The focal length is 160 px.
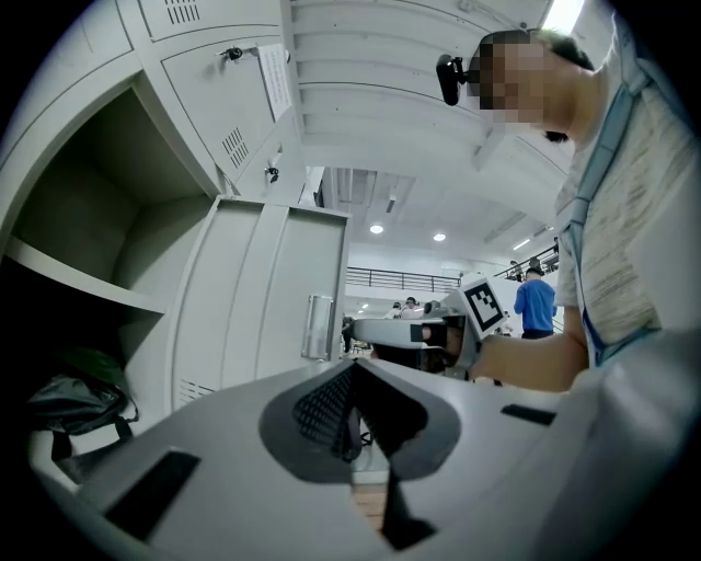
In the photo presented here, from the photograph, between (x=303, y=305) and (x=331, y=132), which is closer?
(x=303, y=305)

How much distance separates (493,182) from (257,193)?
85.11 inches

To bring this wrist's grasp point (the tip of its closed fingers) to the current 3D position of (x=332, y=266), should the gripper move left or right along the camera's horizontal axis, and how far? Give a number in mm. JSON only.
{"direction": "left", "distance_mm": 38}

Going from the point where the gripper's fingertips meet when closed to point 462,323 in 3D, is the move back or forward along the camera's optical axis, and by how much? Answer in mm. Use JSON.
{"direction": "forward", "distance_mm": 51}

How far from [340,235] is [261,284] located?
151 millimetres

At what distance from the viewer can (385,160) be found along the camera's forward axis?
4.269ft

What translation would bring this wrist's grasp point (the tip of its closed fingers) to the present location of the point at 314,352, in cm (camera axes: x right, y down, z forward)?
(-5.8, 4.5, 10.5)

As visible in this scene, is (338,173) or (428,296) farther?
(428,296)

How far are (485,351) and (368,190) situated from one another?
16.600ft

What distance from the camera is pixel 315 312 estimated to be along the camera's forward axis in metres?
0.233

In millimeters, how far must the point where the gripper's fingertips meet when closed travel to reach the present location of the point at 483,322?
149

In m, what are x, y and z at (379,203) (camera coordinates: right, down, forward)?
(0.870, -2.416, 4.799)

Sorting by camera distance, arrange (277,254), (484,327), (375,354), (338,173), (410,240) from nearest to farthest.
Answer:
(484,327), (375,354), (277,254), (338,173), (410,240)

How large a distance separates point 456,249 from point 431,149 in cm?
600.5

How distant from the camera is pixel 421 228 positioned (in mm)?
5474

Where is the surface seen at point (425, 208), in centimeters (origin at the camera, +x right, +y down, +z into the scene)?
(232.2, -227.3, 468.5)

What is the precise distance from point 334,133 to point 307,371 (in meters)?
1.899

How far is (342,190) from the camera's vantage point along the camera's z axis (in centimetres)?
437.7

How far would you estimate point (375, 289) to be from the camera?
625.7 cm

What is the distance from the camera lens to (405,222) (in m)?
5.373

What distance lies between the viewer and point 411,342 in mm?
163

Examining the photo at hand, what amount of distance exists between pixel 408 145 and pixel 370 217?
13.685 feet

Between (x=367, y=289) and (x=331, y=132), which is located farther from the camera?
(x=367, y=289)

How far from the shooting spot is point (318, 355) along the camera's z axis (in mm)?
214

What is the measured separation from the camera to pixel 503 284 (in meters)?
4.827

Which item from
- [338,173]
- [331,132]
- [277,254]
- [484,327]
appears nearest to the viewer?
[484,327]

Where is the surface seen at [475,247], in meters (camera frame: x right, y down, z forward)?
(5.077, -1.390, 5.744)
